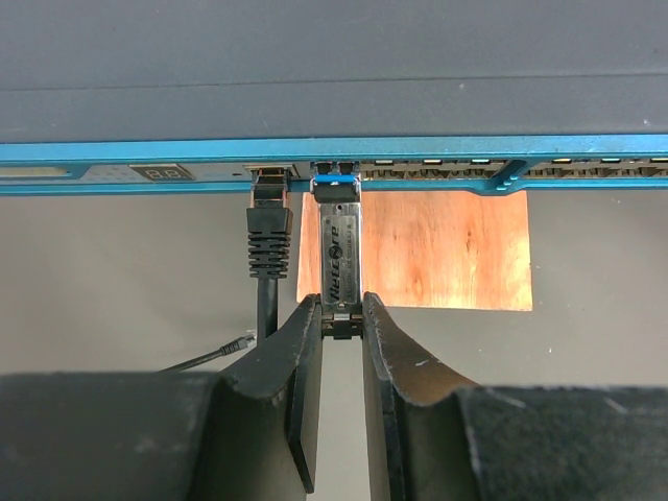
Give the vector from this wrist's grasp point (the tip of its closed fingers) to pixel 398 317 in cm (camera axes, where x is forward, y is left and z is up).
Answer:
(24.1, -5.5, -4.5)

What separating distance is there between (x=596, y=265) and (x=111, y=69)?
1.420ft

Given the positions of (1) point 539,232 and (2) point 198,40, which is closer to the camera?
(2) point 198,40

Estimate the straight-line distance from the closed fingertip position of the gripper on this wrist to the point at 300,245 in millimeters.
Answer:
258

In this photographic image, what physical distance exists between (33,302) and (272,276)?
1.295 feet

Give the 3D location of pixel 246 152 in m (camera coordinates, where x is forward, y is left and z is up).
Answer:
(0.108, 0.025, 0.026)

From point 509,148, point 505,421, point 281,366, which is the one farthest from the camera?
point 509,148

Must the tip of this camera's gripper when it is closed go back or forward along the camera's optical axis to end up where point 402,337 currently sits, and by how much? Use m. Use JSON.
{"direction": "back", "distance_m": 0.048}

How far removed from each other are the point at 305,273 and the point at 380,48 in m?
0.297

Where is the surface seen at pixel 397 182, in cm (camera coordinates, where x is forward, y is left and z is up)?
(14.3, -2.0, 2.4)

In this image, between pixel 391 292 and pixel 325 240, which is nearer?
pixel 325 240

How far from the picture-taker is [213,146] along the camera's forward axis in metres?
0.109

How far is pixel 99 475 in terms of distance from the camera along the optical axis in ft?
0.097

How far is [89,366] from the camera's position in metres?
0.387

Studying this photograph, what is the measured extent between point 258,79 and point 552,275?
1.233 feet

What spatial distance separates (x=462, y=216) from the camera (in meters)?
0.399

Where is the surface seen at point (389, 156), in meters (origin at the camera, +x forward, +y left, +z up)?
(0.108, -0.013, 0.025)

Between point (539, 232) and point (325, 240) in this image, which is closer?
point (325, 240)

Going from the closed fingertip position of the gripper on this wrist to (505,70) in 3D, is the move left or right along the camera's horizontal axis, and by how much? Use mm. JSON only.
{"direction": "right", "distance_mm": 43}

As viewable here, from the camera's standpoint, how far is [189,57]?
112 millimetres

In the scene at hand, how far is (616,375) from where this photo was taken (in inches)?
14.95

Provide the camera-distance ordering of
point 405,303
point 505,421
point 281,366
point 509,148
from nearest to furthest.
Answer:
point 505,421 < point 281,366 < point 509,148 < point 405,303

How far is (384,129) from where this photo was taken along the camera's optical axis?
0.107m

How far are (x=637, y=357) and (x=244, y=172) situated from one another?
420 millimetres

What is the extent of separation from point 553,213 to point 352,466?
0.313 metres

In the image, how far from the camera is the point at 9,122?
0.364 feet

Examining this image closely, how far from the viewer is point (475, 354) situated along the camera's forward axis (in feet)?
1.260
